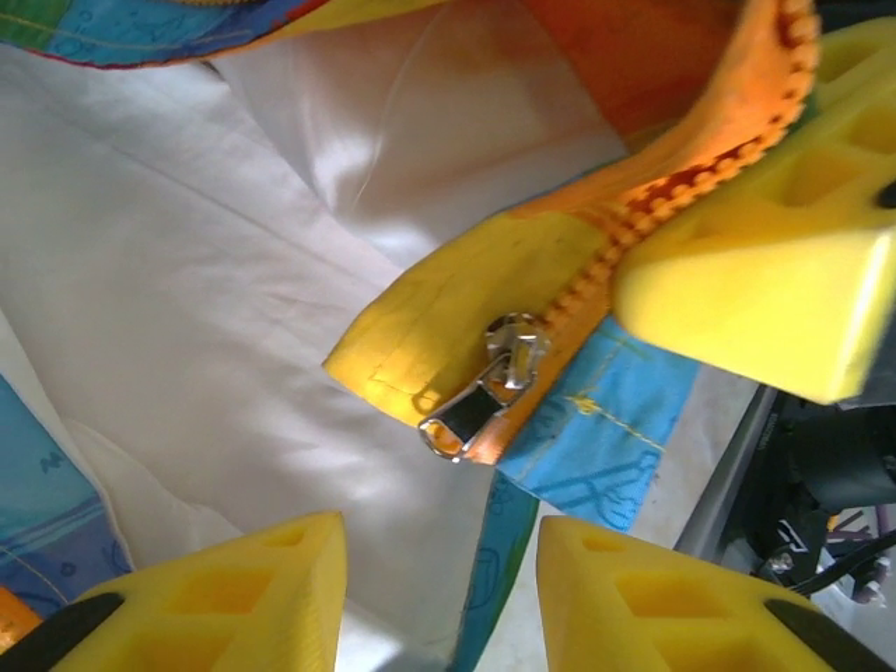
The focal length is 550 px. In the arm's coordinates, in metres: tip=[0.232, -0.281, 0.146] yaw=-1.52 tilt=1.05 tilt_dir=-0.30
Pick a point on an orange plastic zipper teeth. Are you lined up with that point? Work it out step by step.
Orange plastic zipper teeth: at (577, 311)
Where the gripper would land if lowered vertically: (250, 586)
Gap right in the picture: about 0.010 m
Gap up in the picture: about 0.035 m
Picture right, in the arm's axes = (cos(yaw), sin(yaw)) = (cos(-1.52), sin(-1.52)) = (0.051, -0.999)
Picture up, in the arm's axes = (-sin(yaw), cos(yaw)) = (0.999, 0.051)
Move = gap right * picture right + gap up * picture up = 0.010 * (0.051, -0.999) + 0.035 * (0.999, 0.051) = (0.035, -0.008) m
Target = tip + move = (0.232, -0.281) + (0.035, -0.008) = (0.267, -0.289) m
Distance to move = sqrt(0.035^2 + (-0.008)^2) = 0.036 m
Lined up (within 0.02 m)? 0.036 >= 0.02, so no
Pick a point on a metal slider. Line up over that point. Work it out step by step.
Metal slider: at (518, 343)
Where the gripper would land if lowered vertically: (250, 586)
Gap right in the picture: about 0.001 m
Gap up in the picture: about 0.029 m
Picture right, in the arm's axes = (cos(yaw), sin(yaw)) = (cos(-1.52), sin(-1.52)) = (0.051, -0.999)
Picture up, in the arm's axes = (-sin(yaw), cos(yaw)) = (0.999, 0.051)
Move = gap right * picture right + gap up * picture up = 0.001 * (0.051, -0.999) + 0.029 * (0.999, 0.051) = (0.029, 0.000) m
Target = tip + move = (0.232, -0.281) + (0.029, 0.000) = (0.261, -0.281) m
Distance to move = sqrt(0.029^2 + 0.000^2) = 0.029 m
Lined up before the move (within 0.02 m)? 0.029 >= 0.02, so no
